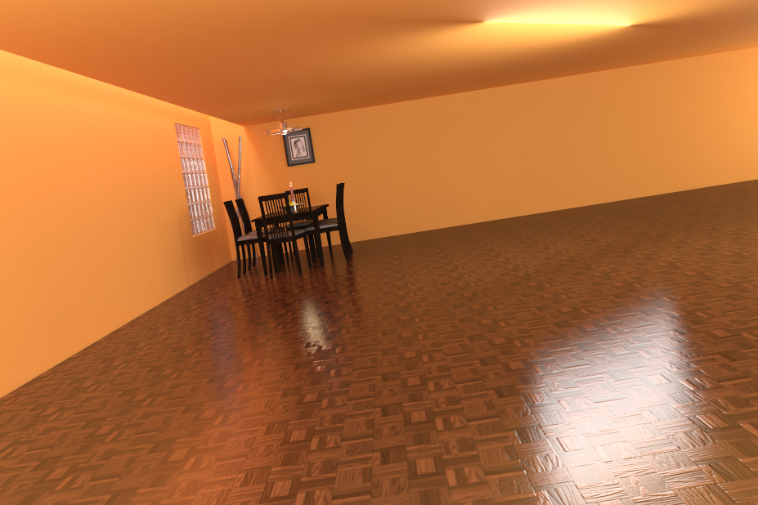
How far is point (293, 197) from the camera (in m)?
7.55
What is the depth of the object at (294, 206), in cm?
783.8
